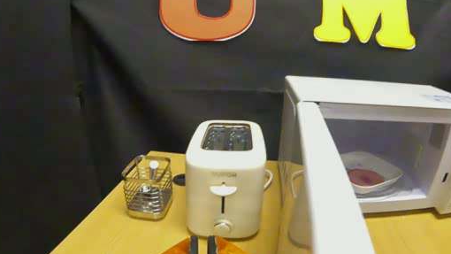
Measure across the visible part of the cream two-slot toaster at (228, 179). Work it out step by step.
True size ≈ 10.9 cm
Opposite edges: (186, 179), (265, 179)
Size in the image = 265 - 186 = 79 px
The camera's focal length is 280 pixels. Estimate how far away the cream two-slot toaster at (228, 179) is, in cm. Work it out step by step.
Distance = focal length * true size / size in the image = 280 * 10.9 / 79 = 38.6 cm
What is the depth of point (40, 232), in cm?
65.1
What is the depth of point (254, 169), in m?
0.366
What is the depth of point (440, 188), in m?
0.386
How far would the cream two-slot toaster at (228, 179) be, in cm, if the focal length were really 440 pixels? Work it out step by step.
Distance = focal length * true size / size in the image = 440 * 10.9 / 79 = 60.7 cm
